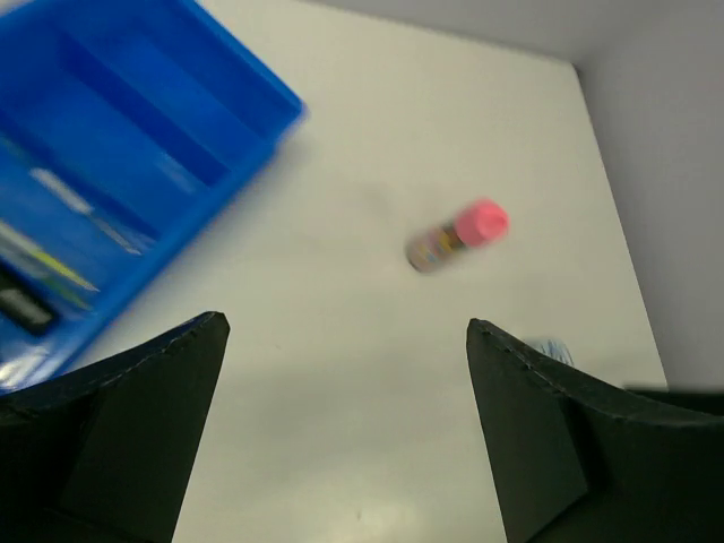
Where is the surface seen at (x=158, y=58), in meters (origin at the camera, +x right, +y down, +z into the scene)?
(-0.202, -0.216, 0.438)

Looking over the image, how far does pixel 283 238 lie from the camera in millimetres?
457

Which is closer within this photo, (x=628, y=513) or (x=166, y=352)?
(x=628, y=513)

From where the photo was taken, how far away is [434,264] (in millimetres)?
493

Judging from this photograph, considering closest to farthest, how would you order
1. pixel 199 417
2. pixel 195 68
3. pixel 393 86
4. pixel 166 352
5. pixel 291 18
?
1. pixel 166 352
2. pixel 199 417
3. pixel 195 68
4. pixel 291 18
5. pixel 393 86

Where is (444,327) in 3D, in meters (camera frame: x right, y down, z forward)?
(0.096, 0.060, 0.520)

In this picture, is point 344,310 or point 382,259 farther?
point 382,259

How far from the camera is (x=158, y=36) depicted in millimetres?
426

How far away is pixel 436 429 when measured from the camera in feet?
1.58

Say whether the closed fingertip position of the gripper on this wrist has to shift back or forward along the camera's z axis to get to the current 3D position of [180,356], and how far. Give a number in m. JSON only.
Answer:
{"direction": "back", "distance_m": 0.034}

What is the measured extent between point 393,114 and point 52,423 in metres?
0.55

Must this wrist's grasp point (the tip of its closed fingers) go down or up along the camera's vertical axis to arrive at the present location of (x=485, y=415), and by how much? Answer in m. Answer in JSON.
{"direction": "down", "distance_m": 0.023}

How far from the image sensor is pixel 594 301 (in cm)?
65.2

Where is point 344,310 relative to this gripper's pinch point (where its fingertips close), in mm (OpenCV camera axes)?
(-12, 20, 319)

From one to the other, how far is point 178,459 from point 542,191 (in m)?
0.65

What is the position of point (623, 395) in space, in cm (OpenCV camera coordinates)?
(4.9, 2.2, 8.2)

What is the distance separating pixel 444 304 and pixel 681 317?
0.44m

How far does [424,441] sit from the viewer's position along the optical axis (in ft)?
1.55

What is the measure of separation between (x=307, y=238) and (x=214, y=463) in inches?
9.08

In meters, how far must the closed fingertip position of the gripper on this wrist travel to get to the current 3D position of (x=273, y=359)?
0.29

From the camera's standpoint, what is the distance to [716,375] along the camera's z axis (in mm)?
661

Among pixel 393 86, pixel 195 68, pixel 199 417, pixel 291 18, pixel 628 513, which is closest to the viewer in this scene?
pixel 628 513

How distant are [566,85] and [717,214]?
12.34 inches

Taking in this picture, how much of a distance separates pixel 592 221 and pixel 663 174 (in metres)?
0.14

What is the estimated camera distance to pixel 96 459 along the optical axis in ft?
0.26

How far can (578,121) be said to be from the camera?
74.8cm

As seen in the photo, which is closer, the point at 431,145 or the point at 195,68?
the point at 195,68
